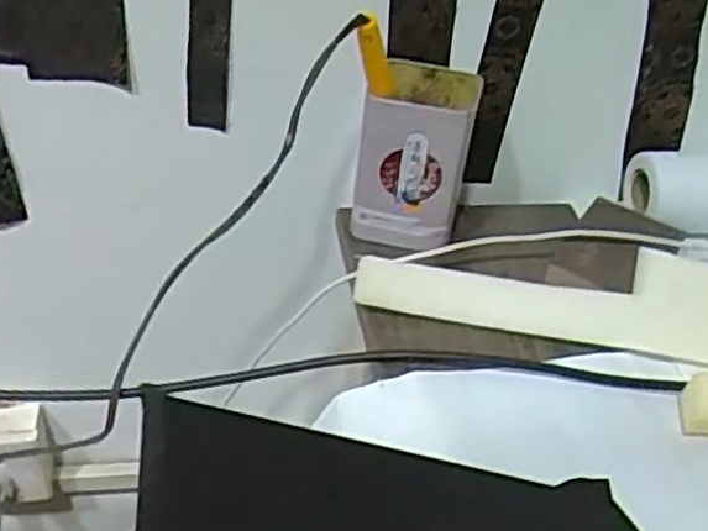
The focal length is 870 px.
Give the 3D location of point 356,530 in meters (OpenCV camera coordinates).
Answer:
(0.001, 0.126, 0.413)

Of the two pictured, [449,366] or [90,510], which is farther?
[90,510]

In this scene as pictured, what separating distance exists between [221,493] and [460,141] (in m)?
0.264

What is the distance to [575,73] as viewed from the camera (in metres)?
0.623

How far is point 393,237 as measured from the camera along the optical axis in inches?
23.95

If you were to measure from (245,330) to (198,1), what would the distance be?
0.364 metres

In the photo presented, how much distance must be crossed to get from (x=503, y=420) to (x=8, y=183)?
14.88 inches

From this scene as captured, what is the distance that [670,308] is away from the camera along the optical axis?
54.1cm

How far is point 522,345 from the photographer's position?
1.769 feet

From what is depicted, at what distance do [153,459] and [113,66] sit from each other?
0.943ft

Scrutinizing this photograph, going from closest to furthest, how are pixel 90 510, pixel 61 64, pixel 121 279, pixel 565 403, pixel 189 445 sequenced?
1. pixel 189 445
2. pixel 565 403
3. pixel 61 64
4. pixel 121 279
5. pixel 90 510

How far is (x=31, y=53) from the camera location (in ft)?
1.821

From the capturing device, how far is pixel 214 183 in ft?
2.044

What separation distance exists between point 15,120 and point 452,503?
0.383 metres

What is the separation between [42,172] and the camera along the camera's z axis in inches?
23.90

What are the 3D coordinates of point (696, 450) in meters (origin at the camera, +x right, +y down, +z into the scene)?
(0.194, 0.105, 0.489)

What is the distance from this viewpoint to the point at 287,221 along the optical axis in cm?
73.8

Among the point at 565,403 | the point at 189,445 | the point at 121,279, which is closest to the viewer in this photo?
the point at 189,445

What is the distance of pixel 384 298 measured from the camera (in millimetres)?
550

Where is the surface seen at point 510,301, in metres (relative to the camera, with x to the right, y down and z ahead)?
(0.099, 0.023, 0.547)

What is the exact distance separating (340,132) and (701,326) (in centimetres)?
27.5

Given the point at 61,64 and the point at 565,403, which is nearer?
the point at 565,403

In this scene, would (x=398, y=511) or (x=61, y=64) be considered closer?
(x=398, y=511)
